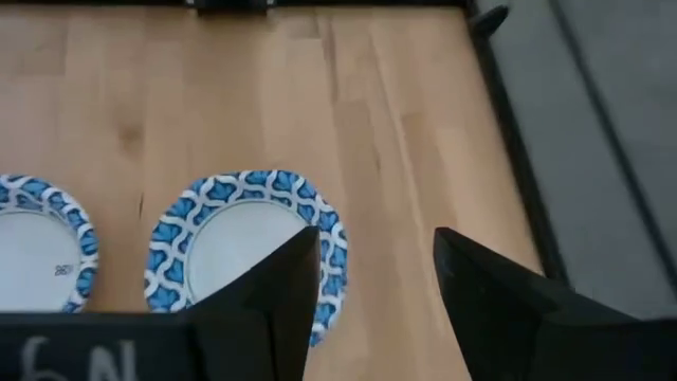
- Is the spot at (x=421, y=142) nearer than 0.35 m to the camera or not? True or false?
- False.
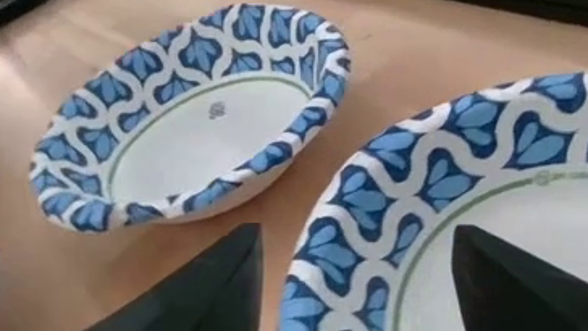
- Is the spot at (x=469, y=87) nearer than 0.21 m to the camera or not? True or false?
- False.
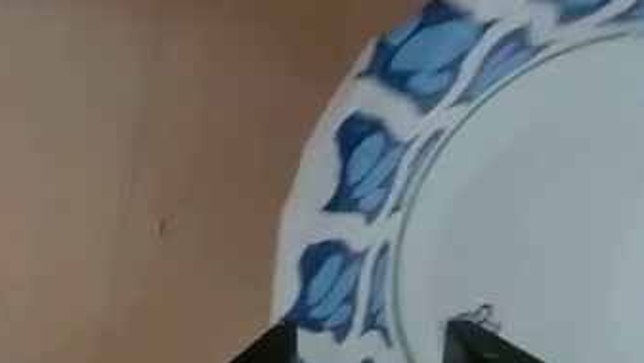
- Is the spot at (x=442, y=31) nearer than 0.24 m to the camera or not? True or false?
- True.
